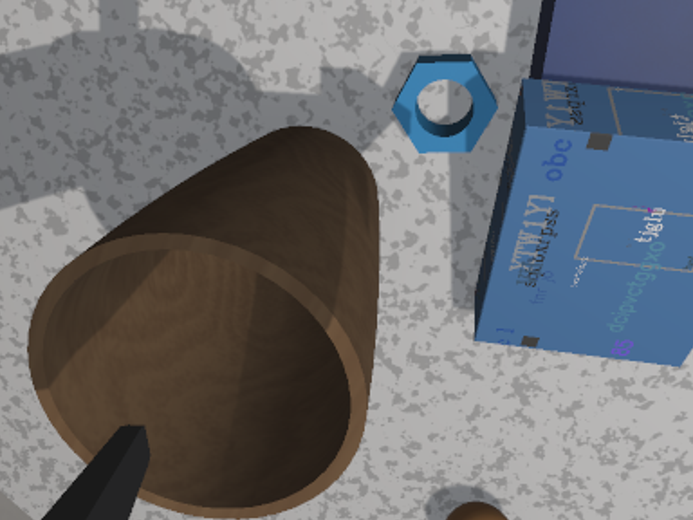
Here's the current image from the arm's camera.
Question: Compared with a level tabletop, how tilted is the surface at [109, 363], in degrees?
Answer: 87°

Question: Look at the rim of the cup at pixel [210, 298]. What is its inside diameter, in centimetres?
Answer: 8.8 cm

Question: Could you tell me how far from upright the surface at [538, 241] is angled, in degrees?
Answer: 69°

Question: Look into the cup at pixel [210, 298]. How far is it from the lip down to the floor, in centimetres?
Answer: 13.8 cm

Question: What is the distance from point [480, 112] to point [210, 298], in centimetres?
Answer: 13.8 cm

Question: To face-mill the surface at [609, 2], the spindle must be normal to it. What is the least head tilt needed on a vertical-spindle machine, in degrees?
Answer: 0°

